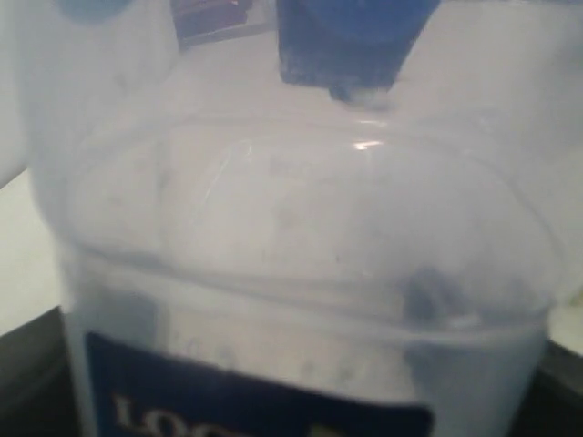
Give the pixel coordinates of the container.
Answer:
[301,256]

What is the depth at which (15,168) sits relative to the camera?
19.46 inches

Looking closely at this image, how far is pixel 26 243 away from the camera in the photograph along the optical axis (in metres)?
0.356

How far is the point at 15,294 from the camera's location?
0.984ft
